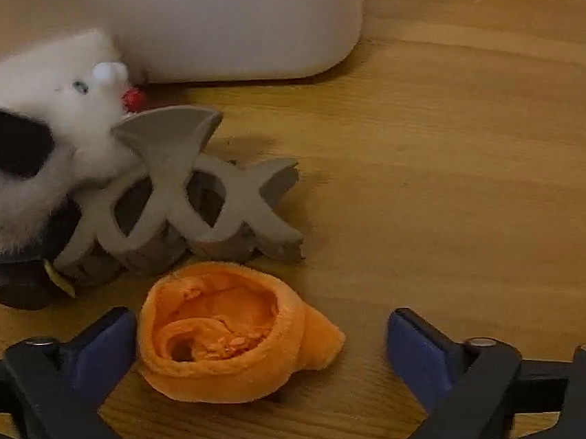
Operator: What's the grasp width for the orange cloth at <225, 334>?
Robot: 3.7 centimeters
Operator: distance from camera to the orange cloth at <225, 334>?
Robot: 13.4 centimeters
